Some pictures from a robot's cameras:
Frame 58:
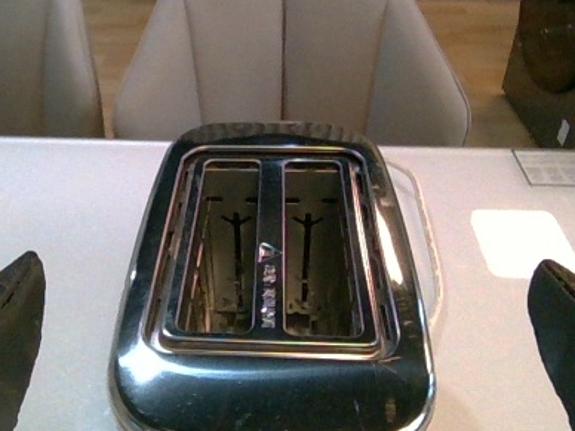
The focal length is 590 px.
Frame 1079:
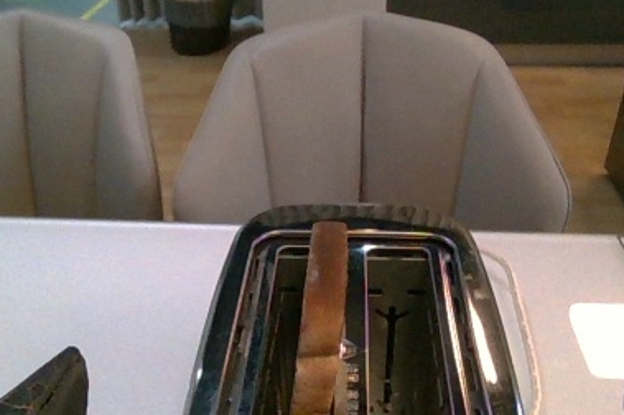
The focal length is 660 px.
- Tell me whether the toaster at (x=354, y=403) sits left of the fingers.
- no
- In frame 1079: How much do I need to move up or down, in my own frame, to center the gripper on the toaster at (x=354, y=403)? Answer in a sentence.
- Relative to where the jaws point in the wrist view, the toaster at (x=354, y=403) is 5.7 inches down.
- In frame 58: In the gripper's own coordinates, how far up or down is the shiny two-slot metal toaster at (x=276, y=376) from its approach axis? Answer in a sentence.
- Looking through the wrist camera, the vertical separation between the gripper's forward line and the shiny two-slot metal toaster at (x=276, y=376) is 5.9 inches down.
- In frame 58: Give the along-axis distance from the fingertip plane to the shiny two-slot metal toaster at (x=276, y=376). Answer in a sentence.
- The gripper's remaining advance to be level with the shiny two-slot metal toaster at (x=276, y=376) is 3.8 inches.
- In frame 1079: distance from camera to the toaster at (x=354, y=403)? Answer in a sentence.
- From where the picture was taken, the toaster at (x=354, y=403) is about 11.5 inches away.
